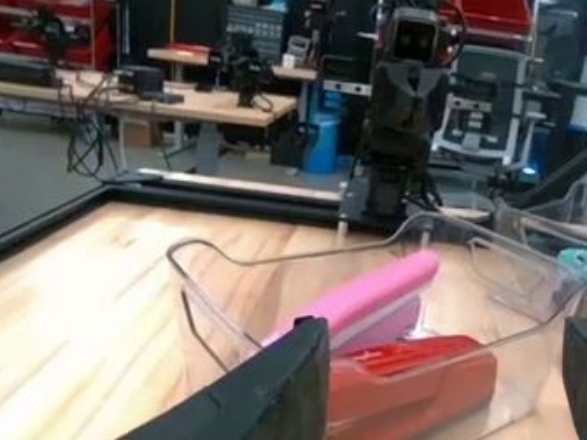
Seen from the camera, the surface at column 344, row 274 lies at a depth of 62 cm.
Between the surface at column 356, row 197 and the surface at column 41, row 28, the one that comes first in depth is the surface at column 356, row 197.
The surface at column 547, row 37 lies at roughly 369 cm from the camera.
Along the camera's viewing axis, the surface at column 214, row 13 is 474 cm out.
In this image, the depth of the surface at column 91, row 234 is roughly 69 cm.
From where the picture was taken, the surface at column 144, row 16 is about 477 cm away.
